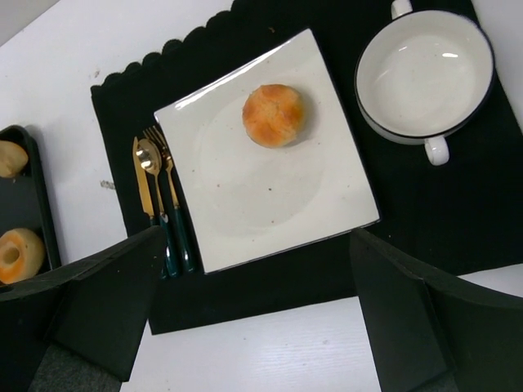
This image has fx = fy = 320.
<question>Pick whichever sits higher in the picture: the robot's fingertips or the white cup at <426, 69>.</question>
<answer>The white cup at <426, 69></answer>
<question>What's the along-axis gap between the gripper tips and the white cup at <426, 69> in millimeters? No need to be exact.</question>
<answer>200 mm</answer>
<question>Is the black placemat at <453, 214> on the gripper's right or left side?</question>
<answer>Right</answer>
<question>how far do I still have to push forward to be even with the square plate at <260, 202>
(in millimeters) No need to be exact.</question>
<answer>147 mm</answer>
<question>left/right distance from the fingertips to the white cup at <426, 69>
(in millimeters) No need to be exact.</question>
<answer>Right by 152 mm</answer>
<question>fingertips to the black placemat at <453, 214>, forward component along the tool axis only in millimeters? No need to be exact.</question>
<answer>95 mm</answer>
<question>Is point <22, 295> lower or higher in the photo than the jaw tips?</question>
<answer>Lower</answer>
